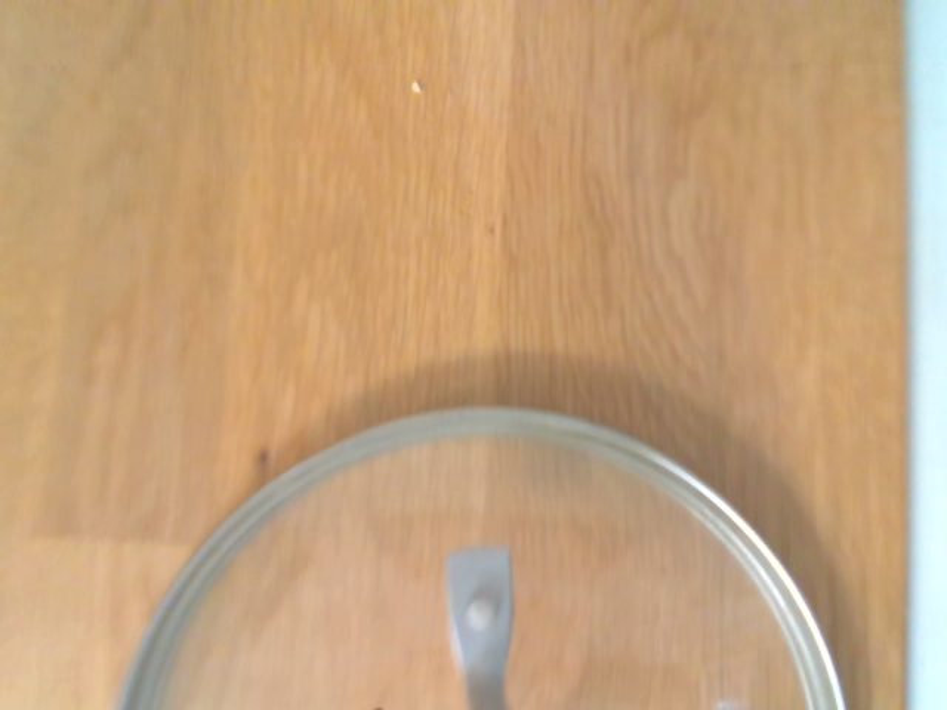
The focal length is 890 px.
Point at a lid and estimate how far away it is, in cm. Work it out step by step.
Position in the image: (341, 576)
Endpoints: (193, 559), (774, 559)
Apparent span = 774 - 193 = 581 px
Real span: about 13.4 cm
Depth = focal length * real span / apparent span = 890 * 13.4 / 581 = 20.5 cm
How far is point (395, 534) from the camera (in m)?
0.210
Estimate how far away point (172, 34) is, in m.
0.223
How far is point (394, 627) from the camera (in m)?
0.208
